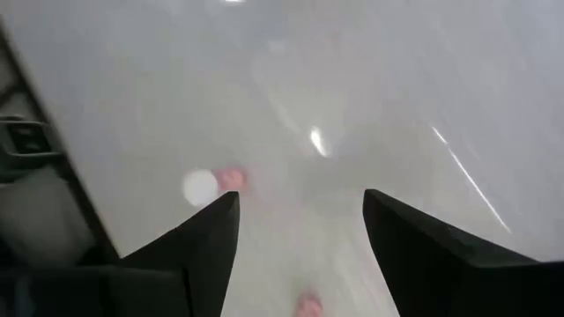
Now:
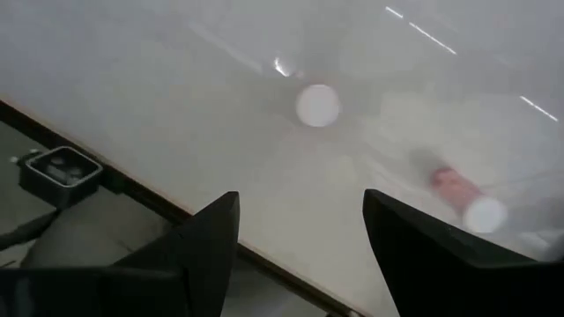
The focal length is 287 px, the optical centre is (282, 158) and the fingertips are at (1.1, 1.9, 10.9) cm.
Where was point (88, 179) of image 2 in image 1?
[41, 155]
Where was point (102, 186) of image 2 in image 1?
[51, 166]
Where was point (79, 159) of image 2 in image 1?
[41, 138]
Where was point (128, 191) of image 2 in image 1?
[68, 178]
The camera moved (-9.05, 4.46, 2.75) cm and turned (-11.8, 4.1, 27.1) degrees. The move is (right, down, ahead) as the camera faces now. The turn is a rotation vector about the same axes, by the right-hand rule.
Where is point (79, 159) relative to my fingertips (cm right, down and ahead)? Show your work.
In image 1: (41, 138)
Lens distortion: small
Corrected for the turn = (41, 138) rotated by (11.8, -4.1, -27.1) degrees = (11, 202)
Parallax in x = 11 - 79 = -68 px
Pixels from centre = 11 - 282 = -271 px
Depth = (focal length * move right - pixels from centre * move ahead) / parallax = (287 * (-9.05) - (-271) * 2.75) / (-68) = (-2597.35 - (-745.25)) / (-68) = -1852.1 / (-68) = 27.2 cm
Right of the camera ~ -19.5 cm
Down from the camera ~ 0.1 cm
From the fingertips = (right, down, depth) - fingertips = (-19.5, 0.1, 27.2) - (1.1, 1.9, 10.9) = (-20.6, -1.8, 16.3) cm
Between the fingers? no
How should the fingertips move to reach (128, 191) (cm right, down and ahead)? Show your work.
In image 1: (68, 178)
Lens distortion: small
Corrected for the turn = (68, 178) rotated by (11.8, -4.1, -27.1) degrees = (62, 223)
Parallax in x = 62 - 128 = -66 px
Pixels from centre = 62 - 282 = -220 px
Depth = (focal length * move right - pixels from centre * move ahead) / parallax = (287 * (-9.05) - (-220) * 2.75) / (-66) = (-2597.35 - (-605)) / (-66) = -1992.35 / (-66) = 30.2 cm
Right of the camera = (x - centre x) * depth / focal length = (128 - 282) * 30.2 / 287 = -16.2 cm
Down from the camera = (y - centre y) * depth / focal length = (191 - 158) * 30.2 / 287 = 3.5 cm
From the fingertips = (right, down, depth) - fingertips = (-16.2, 3.5, 30.2) - (1.1, 1.9, 10.9) = (-17.3, 1.6, 19.3) cm
Between the fingers? no
